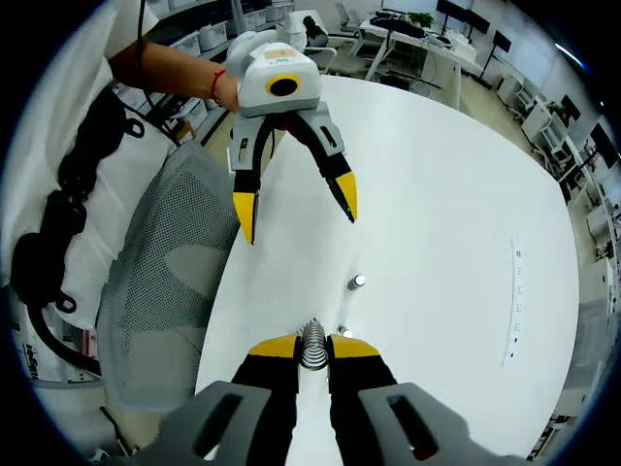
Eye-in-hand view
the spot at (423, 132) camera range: 419 millimetres
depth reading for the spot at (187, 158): 249 millimetres
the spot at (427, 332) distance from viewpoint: 269 millimetres
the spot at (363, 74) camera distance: 1517 millimetres
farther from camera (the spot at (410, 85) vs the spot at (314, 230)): the spot at (410, 85)
